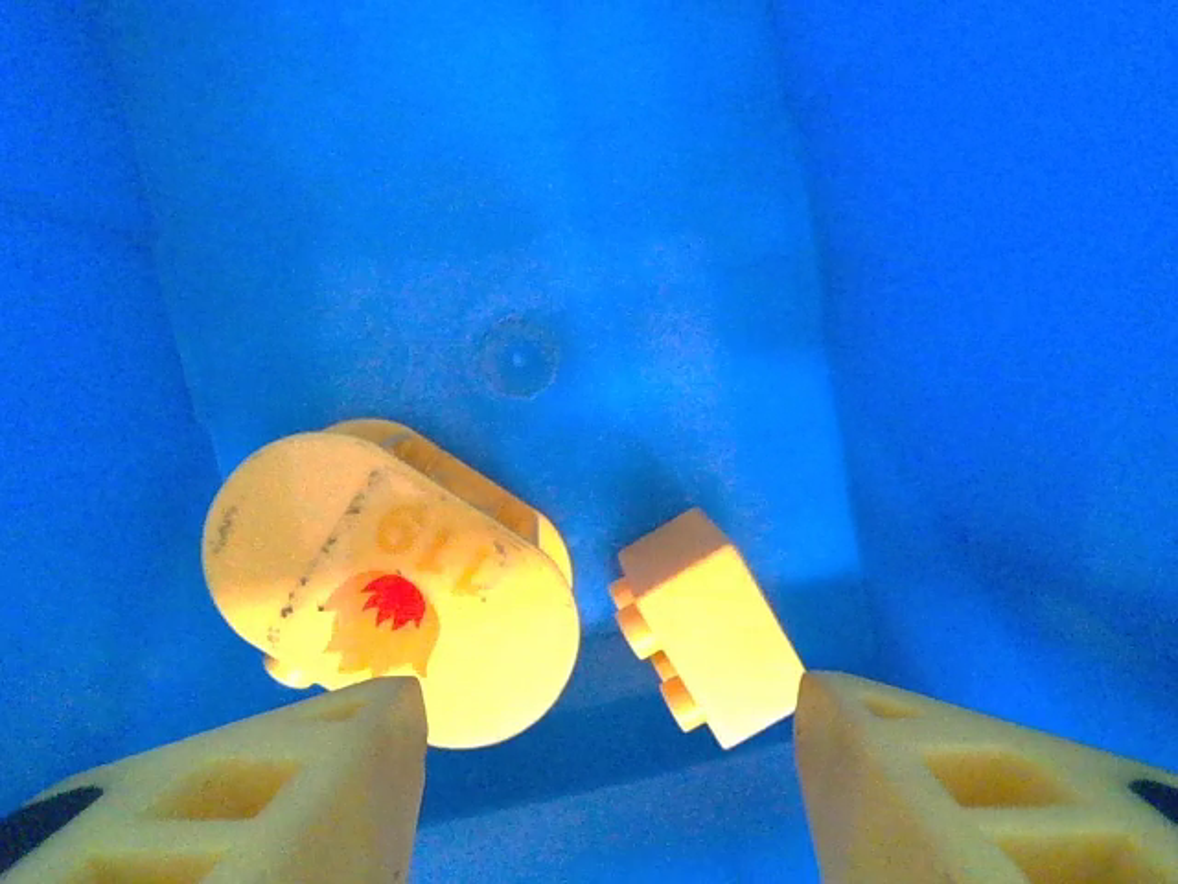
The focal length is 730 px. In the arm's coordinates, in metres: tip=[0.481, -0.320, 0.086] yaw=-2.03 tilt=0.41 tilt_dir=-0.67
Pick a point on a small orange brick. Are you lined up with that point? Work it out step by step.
Small orange brick: at (711, 628)
Spot straight below the gripper: (593, 646)
Offset right in the picture ≈ 0.021 m
Offset up in the picture ≈ 0.001 m
Picture right, in the arm's axes = (cos(yaw), sin(yaw)) = (cos(-2.03), sin(-2.03)) = (-0.443, -0.896)
Picture up, in the arm's axes = (-sin(yaw), cos(yaw)) = (0.896, -0.443)
Move = offset right · picture right + offset up · picture up = 0.021 · (-0.443, -0.896) + 0.001 · (0.896, -0.443) = (-0.008, -0.019) m
Target = tip + move = (0.481, -0.320) + (-0.008, -0.019) = (0.473, -0.339) m
Distance to move = √((-0.008)² + (-0.019)²) = 0.021 m
Lined up (within 0.02 m)? 0.021 ≥ 0.02, so no
